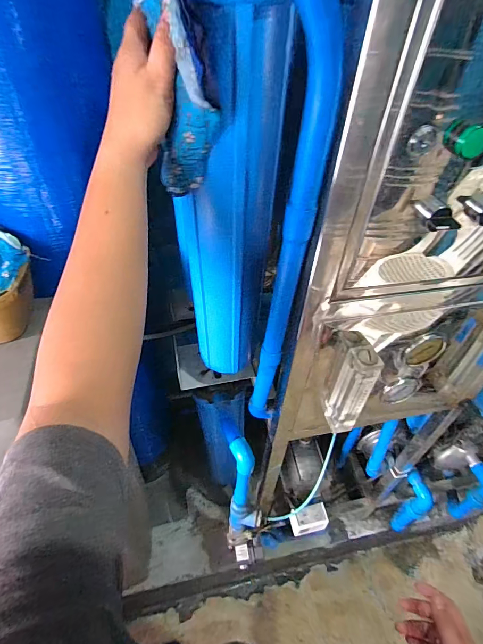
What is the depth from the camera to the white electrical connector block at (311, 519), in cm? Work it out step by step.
Edge pixels: (290, 525), (327, 514)
True size parallel to the image plane ~ 9.6 cm
Apparent size = sqrt((327 - 290)**2 + (525 - 514)**2) = 39 px
Focal length ~ 350 px
Depth = focal length * true size / apparent size = 350 * 9.6 / 39 = 86.2 cm
